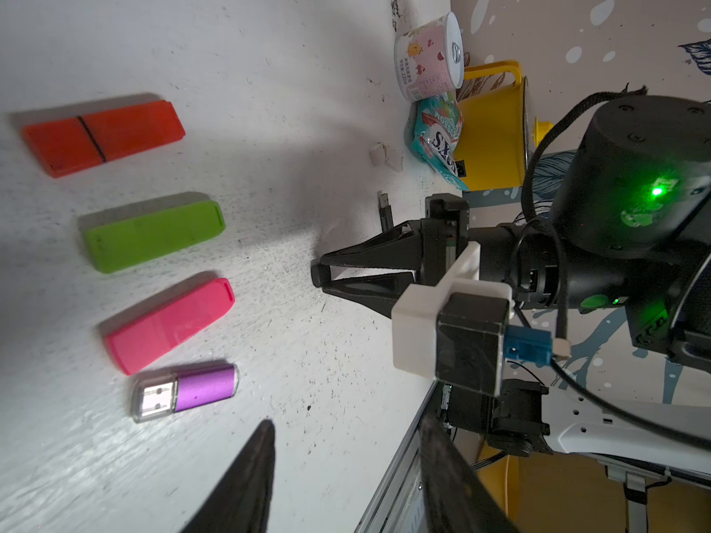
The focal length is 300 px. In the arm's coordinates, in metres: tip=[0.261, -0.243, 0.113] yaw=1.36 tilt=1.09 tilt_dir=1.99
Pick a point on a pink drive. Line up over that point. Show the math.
Pink drive: pixel (171, 323)
Going straight down, the gripper lands at: (189, 382)
Gap right in the picture: about -0.011 m
Gap up in the picture: about 0.027 m
Picture right, in the arm's axes = (cos(yaw), sin(yaw)) = (cos(1.36), sin(1.36)) = (0.209, 0.978)
Picture up, in the arm's axes = (-sin(yaw), cos(yaw)) = (-0.978, 0.209)
Move = gap right * picture right + gap up * picture up = -0.011 * (0.209, 0.978) + 0.027 * (-0.978, 0.209) = (-0.029, -0.005) m
New position = tip + move = (0.261, -0.243) + (-0.029, -0.005) = (0.232, -0.248) m
Distance to move = sqrt((-0.029)^2 + (-0.005)^2) = 0.029 m
Lined up before the move (within 0.02 m)? 0.029 >= 0.02, so no
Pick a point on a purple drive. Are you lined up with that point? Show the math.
Purple drive: pixel (198, 387)
Going straight down, the gripper lands at: (189, 382)
Gap right in the picture: about 0.004 m
Gap up in the picture: about -0.003 m
Picture right, in the arm's axes = (cos(yaw), sin(yaw)) = (cos(1.36), sin(1.36)) = (0.209, 0.978)
Picture up, in the arm's axes = (-sin(yaw), cos(yaw)) = (-0.978, 0.209)
Move = gap right * picture right + gap up * picture up = 0.004 * (0.209, 0.978) + (-0.003) * (-0.978, 0.209) = (0.004, 0.003) m
New position = tip + move = (0.261, -0.243) + (0.004, 0.003) = (0.265, -0.240) m
Distance to move = sqrt(0.004^2 + 0.003^2) = 0.005 m
Lined up (within 0.02 m)? 0.005 < 0.02, so yes
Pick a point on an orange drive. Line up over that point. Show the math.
Orange drive: pixel (104, 138)
Going straight down, the gripper lands at: (189, 382)
Gap right in the picture: about -0.040 m
Gap up in the picture: about 0.097 m
Picture right, in the arm's axes = (cos(yaw), sin(yaw)) = (cos(1.36), sin(1.36)) = (0.209, 0.978)
Picture up, in the arm's axes = (-sin(yaw), cos(yaw)) = (-0.978, 0.209)
Move = gap right * picture right + gap up * picture up = -0.040 * (0.209, 0.978) + 0.097 * (-0.978, 0.209) = (-0.103, -0.019) m
New position = tip + move = (0.261, -0.243) + (-0.103, -0.019) = (0.158, -0.262) m
Distance to move = sqrt((-0.103)^2 + (-0.019)^2) = 0.105 m
Lined up before the move (within 0.02 m)? 0.105 >= 0.02, so no
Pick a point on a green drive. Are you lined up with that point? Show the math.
Green drive: pixel (153, 234)
Going straight down, the gripper lands at: (189, 382)
Gap right in the picture: about -0.021 m
Gap up in the picture: about 0.064 m
Picture right, in the arm's axes = (cos(yaw), sin(yaw)) = (cos(1.36), sin(1.36)) = (0.209, 0.978)
Picture up, in the arm's axes = (-sin(yaw), cos(yaw)) = (-0.978, 0.209)
Move = gap right * picture right + gap up * picture up = -0.021 * (0.209, 0.978) + 0.064 * (-0.978, 0.209) = (-0.067, -0.007) m
New position = tip + move = (0.261, -0.243) + (-0.067, -0.007) = (0.194, -0.250) m
Distance to move = sqrt((-0.067)^2 + (-0.007)^2) = 0.067 m
Lined up (within 0.02 m)? 0.067 >= 0.02, so no
